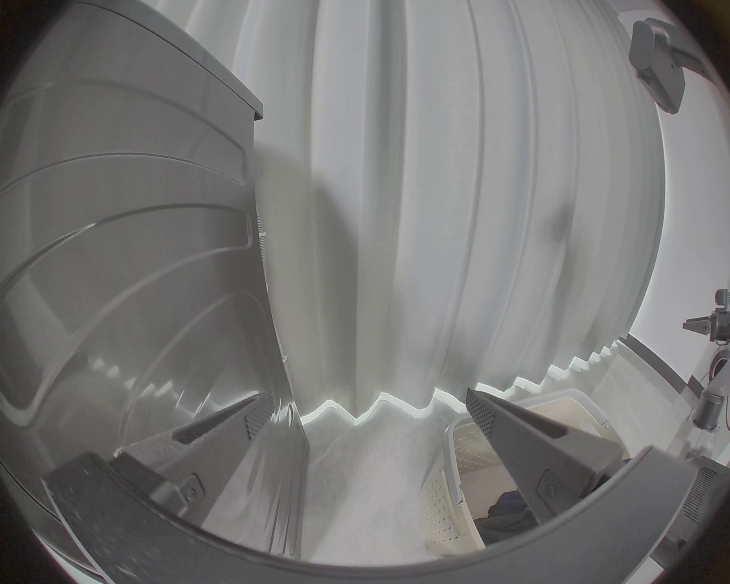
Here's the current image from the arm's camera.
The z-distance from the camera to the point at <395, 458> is 0.511 m.
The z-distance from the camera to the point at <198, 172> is 0.134 m.
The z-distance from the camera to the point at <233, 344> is 0.206 m.
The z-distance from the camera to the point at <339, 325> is 0.517 m.
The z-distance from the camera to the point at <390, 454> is 0.525 m.
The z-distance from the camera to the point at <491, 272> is 0.511 m.
